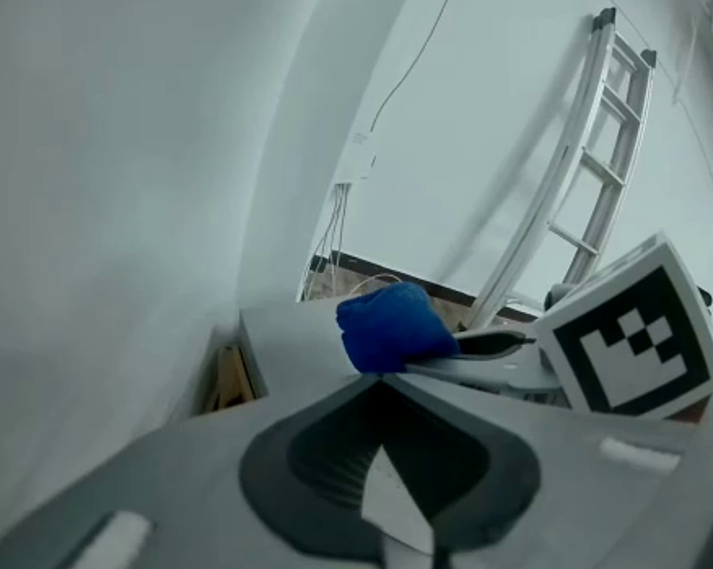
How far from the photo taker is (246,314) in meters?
0.340

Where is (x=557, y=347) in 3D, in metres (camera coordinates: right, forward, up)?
(0.082, 0.083, -0.028)

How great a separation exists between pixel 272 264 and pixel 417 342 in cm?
32.8

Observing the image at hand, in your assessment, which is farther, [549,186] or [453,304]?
[453,304]

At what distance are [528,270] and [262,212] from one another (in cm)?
149.1

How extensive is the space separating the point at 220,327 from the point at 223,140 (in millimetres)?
331

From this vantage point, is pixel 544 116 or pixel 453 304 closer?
pixel 544 116

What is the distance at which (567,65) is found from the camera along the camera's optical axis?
0.662 m

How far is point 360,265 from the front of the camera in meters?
1.265

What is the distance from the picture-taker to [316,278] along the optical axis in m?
1.115

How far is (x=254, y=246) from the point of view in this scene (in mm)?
414

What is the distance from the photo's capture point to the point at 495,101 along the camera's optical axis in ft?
2.682

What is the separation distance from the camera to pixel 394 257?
4.102 feet

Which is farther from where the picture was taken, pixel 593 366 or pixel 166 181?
pixel 166 181

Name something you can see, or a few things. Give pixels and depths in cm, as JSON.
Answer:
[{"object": "cloth", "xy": [388, 327], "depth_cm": 18.5}]

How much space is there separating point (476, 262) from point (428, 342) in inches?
49.47

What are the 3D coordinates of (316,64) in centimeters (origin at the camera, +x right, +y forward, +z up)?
(-6.2, 26.3, 30.5)

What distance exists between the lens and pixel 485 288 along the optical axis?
1057mm
